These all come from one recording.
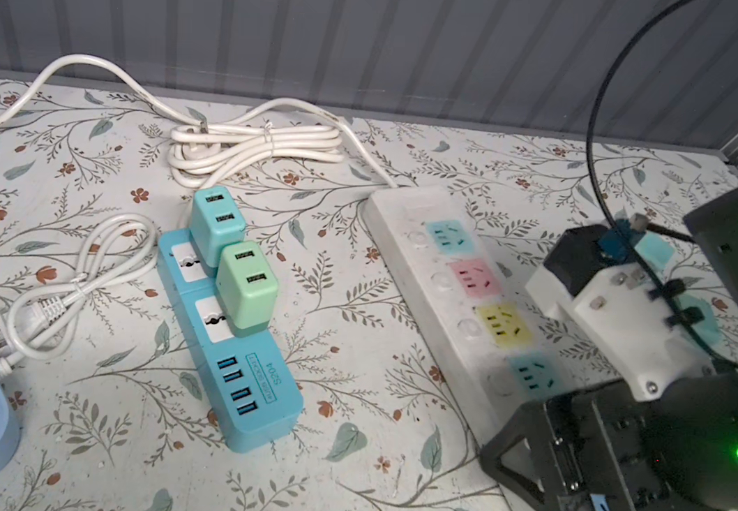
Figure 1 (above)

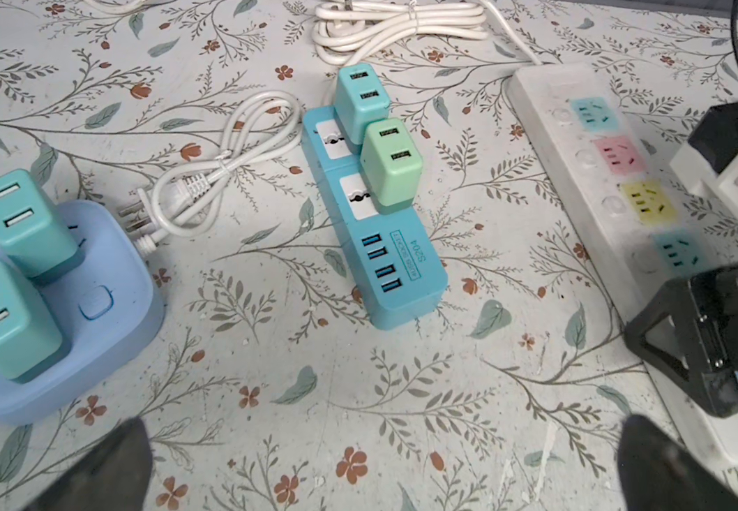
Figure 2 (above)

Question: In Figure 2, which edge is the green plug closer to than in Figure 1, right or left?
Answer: right

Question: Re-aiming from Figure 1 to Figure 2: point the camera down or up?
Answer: down

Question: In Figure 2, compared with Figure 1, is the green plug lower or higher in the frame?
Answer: higher

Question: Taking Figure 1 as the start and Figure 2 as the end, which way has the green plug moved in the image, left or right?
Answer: right

